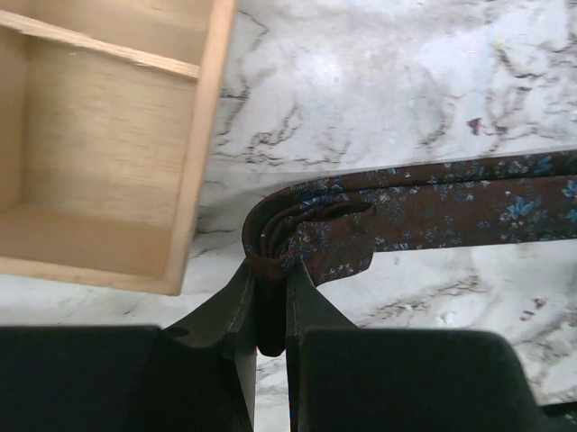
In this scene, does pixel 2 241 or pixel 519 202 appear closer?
pixel 2 241

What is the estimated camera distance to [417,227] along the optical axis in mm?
194

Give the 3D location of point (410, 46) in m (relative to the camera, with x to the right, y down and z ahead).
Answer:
(0.057, -0.083, 0.168)

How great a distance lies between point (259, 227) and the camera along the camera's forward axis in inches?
6.19

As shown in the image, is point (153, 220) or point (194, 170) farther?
point (153, 220)

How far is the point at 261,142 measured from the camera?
17.1cm

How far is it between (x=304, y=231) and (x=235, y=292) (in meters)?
0.055

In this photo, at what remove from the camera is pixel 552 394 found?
0.269 m

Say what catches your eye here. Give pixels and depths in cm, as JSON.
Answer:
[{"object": "looped fabric", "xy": [306, 229], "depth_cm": 15.1}]

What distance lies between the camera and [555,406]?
0.275 m

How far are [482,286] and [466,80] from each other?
0.126 meters

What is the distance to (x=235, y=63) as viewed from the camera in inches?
6.19

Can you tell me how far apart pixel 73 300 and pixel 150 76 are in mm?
119

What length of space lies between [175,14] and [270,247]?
10.5 cm

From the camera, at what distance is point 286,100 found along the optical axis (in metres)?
0.166

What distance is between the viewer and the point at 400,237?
0.195 metres

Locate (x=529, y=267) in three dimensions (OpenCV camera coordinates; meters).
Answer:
(0.153, 0.030, 0.224)
